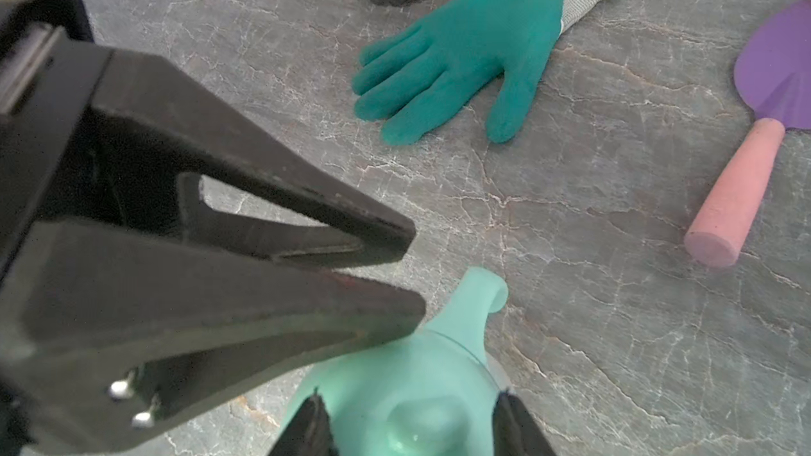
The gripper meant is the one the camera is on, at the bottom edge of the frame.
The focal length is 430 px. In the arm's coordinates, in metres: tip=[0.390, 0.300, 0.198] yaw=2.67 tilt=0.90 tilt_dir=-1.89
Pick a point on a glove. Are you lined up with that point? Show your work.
Glove: pixel (492, 33)
Where the gripper would land if it went straight down: (414, 424)
Gap right in the image ~ 0.031 m
Gap up in the image ~ 0.240 m
Image right, in the arm's axes = (cos(yaw), sin(yaw)) = (cos(2.67), sin(2.67)) = (-0.891, 0.454)
Image up, in the arm's axes = (-sin(yaw), cos(yaw)) = (-0.454, -0.891)
Move = gap right * image right + gap up * image up = 0.031 * (-0.891, 0.454) + 0.240 * (-0.454, -0.891) = (-0.137, -0.200) m
New position = tip + move = (0.390, 0.300) + (-0.137, -0.200) = (0.253, 0.100) m
Distance to move = sqrt((-0.137)**2 + (-0.200)**2) = 0.242 m
Lined up (within 0.02 m)? 0.242 >= 0.02, so no
